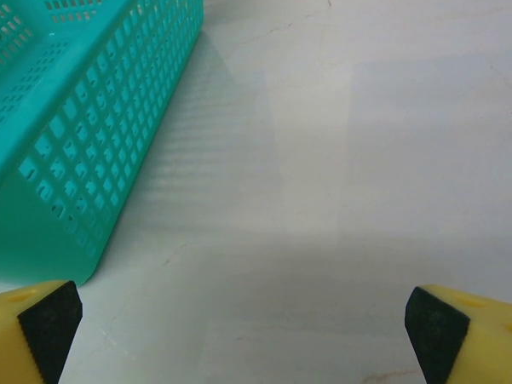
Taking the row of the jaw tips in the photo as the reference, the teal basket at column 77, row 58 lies above it.
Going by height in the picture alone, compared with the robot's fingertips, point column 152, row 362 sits lower.
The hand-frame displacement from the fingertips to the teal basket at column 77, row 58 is 2.4 in left, 2.2 in up and 2.4 in forward.
